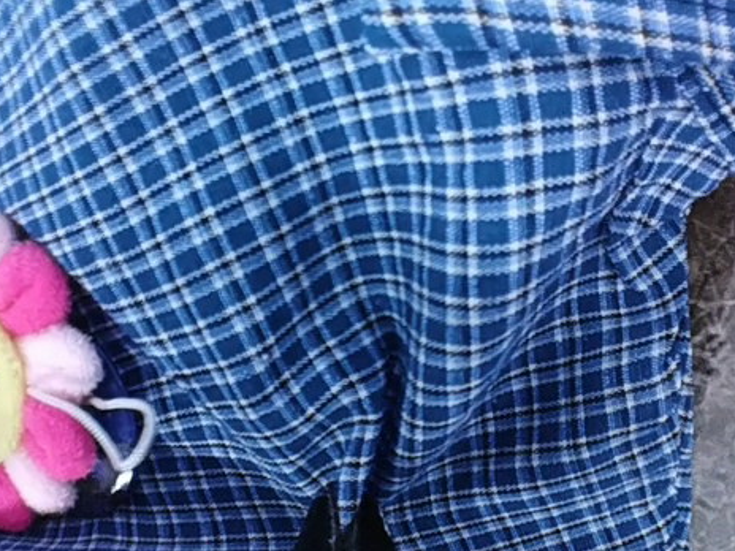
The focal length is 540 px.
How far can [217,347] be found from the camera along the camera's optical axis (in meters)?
0.08

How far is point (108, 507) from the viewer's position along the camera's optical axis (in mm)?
92

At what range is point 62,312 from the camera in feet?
0.28

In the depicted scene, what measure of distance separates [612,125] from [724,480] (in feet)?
0.24

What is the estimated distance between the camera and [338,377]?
0.283 feet

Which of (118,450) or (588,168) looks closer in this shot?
(588,168)

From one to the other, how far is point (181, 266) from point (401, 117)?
3.8 centimetres

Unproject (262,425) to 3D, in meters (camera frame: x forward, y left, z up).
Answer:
(0.086, 0.017, -0.025)

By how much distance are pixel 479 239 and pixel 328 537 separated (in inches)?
2.00

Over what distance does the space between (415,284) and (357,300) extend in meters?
0.01

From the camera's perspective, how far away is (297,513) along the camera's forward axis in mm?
95

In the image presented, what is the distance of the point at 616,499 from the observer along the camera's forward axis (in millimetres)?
83

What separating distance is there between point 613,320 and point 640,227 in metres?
0.02

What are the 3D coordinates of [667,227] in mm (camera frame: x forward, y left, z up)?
(77, -48, 7)

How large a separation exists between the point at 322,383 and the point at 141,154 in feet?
0.15

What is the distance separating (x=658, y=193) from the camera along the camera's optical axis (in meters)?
0.07

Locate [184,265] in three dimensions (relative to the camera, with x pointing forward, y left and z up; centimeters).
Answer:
(7.6, 2.7, 0.1)

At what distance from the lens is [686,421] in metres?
0.08

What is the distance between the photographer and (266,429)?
0.09 m

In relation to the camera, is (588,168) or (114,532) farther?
(114,532)

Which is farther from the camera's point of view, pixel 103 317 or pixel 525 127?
pixel 103 317
